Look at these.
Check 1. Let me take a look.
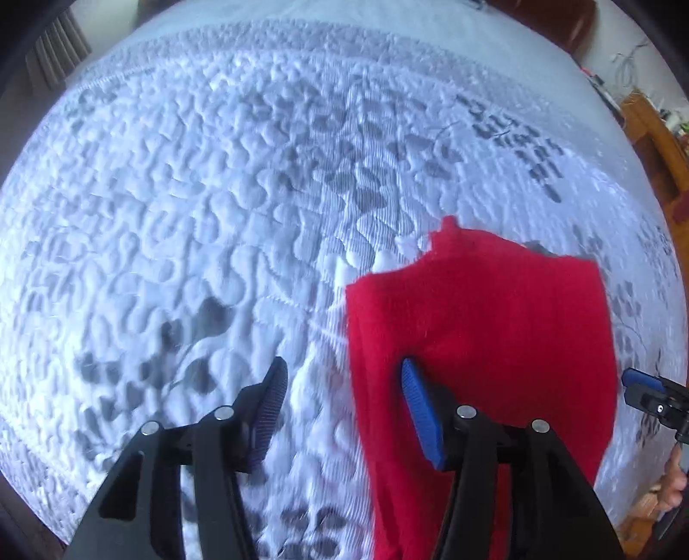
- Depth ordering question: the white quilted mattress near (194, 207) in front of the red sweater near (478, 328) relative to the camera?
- no
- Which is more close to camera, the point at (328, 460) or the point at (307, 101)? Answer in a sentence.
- Comparing how far the point at (328, 460) and the point at (307, 101) are from the camera, the nearer is the point at (328, 460).
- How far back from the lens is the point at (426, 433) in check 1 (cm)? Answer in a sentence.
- Judging by eye, the point at (426, 433) in check 1 is 8.0 centimeters from the camera.
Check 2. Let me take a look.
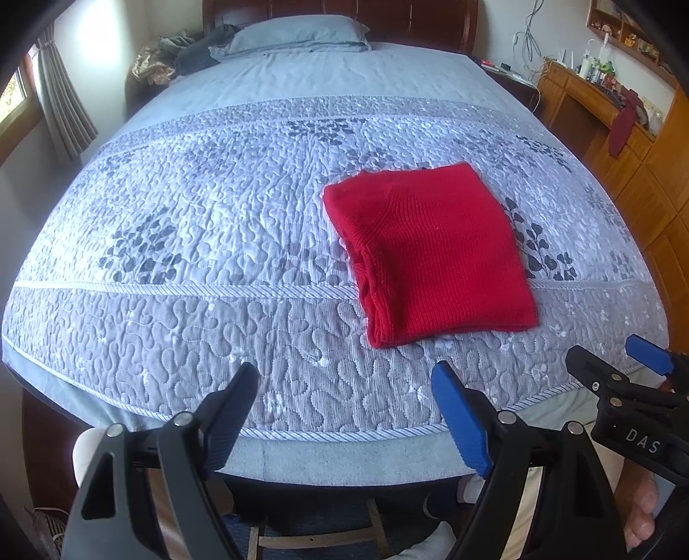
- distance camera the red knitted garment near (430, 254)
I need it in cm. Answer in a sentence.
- The depth of the red knitted garment near (430, 254) is 27.7 centimeters.
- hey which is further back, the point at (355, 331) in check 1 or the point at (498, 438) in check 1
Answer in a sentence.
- Between the point at (355, 331) in check 1 and the point at (498, 438) in check 1, the object deeper in the scene is the point at (355, 331) in check 1.
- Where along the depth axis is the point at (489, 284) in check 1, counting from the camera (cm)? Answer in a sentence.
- The point at (489, 284) in check 1 is at a depth of 13.8 centimeters.
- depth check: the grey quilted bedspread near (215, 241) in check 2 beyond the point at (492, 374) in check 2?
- yes
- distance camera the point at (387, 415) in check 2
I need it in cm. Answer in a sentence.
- Along the camera's viewing axis, the point at (387, 415) in check 2 is 23.2 centimeters out.
